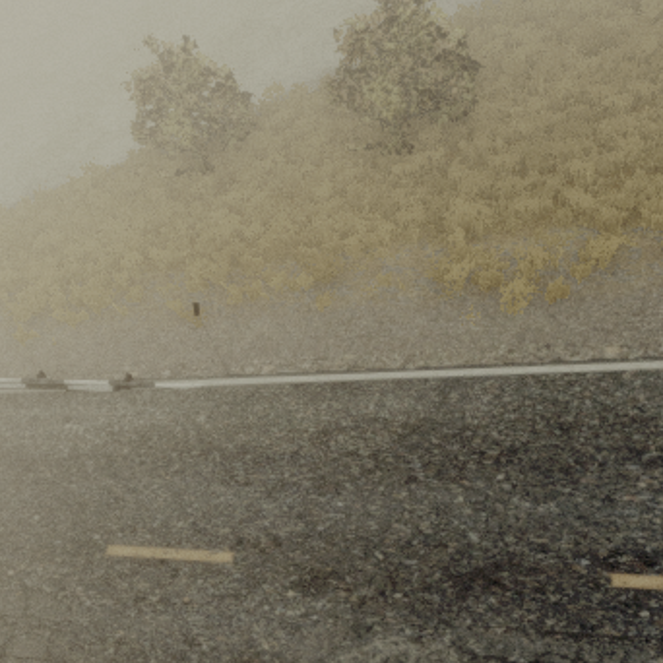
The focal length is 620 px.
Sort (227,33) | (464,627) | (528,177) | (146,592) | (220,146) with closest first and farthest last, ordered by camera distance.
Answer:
1. (464,627)
2. (146,592)
3. (528,177)
4. (220,146)
5. (227,33)

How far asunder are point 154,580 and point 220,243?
851cm

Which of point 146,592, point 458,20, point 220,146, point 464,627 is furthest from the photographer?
point 458,20

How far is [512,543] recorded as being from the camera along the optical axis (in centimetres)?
842

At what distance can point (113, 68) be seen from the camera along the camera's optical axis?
25.6m

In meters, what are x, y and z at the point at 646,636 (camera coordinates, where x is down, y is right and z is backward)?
(3.67, 3.74, -7.33)

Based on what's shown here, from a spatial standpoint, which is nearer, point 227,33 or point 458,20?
point 458,20

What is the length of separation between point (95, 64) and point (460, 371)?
22473 millimetres

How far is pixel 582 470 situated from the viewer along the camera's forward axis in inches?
357

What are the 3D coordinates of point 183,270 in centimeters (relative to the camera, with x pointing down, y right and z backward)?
(-137, -358, -1494)

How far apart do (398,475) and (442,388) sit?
1.87 metres

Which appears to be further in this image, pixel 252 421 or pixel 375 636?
pixel 252 421

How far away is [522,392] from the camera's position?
10284 mm

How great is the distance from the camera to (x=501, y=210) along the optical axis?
45.0 feet

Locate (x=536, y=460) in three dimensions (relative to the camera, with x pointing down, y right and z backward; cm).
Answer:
(196, 298, -930)

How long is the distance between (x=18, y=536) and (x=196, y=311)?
5056mm

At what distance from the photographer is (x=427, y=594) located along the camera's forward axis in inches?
319

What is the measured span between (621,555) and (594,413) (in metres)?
2.33

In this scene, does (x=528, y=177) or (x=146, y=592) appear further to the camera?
(x=528, y=177)

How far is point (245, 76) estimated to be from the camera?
22.0 metres

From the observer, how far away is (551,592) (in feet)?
25.8

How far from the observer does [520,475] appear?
9.15 metres

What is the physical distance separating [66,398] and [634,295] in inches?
426
